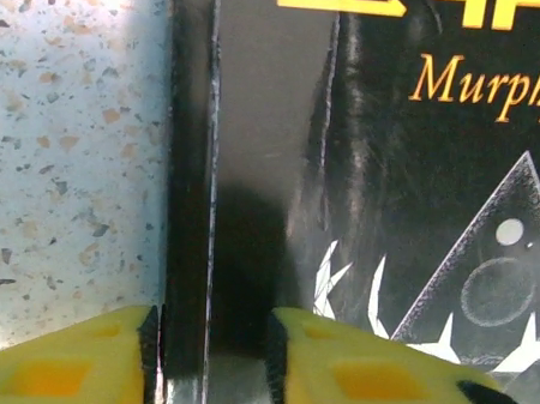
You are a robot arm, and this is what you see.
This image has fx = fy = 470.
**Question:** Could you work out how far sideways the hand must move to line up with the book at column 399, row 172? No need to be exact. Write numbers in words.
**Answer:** right by four centimetres

